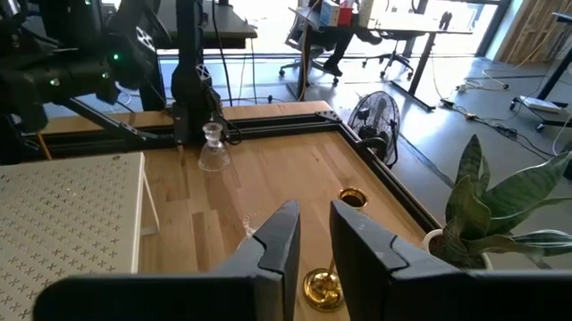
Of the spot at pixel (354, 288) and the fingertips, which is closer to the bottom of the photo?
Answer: the spot at pixel (354, 288)
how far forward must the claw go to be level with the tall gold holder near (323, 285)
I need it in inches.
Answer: approximately 9 in
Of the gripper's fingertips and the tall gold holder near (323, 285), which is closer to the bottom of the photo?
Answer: the tall gold holder near (323, 285)
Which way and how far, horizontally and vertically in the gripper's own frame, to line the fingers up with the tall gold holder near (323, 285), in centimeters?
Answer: right: 4 cm, down: 27 cm
